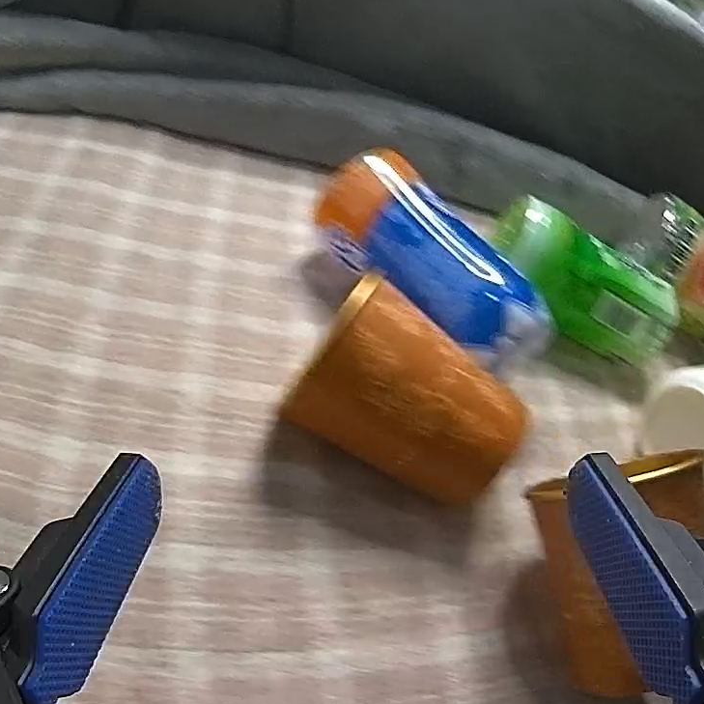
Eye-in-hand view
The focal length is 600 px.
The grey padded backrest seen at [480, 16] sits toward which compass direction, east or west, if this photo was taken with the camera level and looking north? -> east
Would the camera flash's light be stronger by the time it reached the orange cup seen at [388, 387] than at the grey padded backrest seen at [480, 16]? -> yes
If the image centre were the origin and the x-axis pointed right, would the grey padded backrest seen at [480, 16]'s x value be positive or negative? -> positive
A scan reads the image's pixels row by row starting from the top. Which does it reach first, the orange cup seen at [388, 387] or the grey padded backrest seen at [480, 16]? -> the grey padded backrest
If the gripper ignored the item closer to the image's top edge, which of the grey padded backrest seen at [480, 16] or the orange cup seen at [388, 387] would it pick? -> the orange cup
